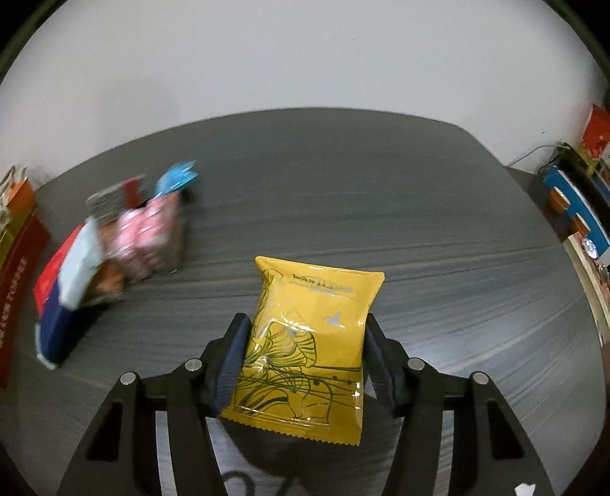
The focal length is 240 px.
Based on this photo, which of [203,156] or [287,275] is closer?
[287,275]

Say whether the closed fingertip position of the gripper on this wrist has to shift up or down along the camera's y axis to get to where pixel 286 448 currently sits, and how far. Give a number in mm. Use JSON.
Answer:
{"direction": "down", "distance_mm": 52}

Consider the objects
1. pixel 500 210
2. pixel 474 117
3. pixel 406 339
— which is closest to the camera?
pixel 406 339

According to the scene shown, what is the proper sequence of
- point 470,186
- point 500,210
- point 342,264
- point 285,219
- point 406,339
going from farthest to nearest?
point 470,186 → point 500,210 → point 285,219 → point 342,264 → point 406,339

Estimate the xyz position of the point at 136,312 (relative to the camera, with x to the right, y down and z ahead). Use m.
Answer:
(-0.108, 0.036, 0.122)

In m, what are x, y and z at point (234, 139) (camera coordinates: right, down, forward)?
(-0.086, -0.145, 0.259)

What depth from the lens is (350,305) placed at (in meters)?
0.107

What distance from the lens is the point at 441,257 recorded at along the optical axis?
14.9 cm

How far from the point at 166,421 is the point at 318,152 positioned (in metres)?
0.262

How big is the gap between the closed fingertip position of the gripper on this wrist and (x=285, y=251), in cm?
4.7

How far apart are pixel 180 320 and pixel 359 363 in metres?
0.101

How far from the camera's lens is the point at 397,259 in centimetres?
14.7

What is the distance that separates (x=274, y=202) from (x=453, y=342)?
0.160 metres

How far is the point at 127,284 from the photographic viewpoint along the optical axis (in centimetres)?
13.4

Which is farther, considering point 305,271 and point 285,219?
point 285,219

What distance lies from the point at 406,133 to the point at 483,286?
25.0cm

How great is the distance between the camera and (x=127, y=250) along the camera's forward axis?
0.405 feet

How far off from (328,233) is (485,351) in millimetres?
133

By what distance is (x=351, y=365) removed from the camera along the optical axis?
0.299 ft

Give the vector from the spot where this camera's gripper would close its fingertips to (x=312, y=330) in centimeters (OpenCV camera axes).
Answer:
(0.3, -0.4, -3.0)

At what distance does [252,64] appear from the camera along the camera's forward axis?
0.287 meters

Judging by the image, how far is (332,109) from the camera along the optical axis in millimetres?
331

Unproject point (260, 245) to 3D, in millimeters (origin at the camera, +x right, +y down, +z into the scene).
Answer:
(-28, -8, 154)

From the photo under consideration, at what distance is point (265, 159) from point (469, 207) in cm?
21.2

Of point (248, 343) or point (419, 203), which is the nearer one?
point (248, 343)

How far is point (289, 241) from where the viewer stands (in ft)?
0.512

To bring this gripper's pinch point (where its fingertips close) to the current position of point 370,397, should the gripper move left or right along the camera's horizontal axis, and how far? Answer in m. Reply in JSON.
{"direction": "right", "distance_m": 0.032}
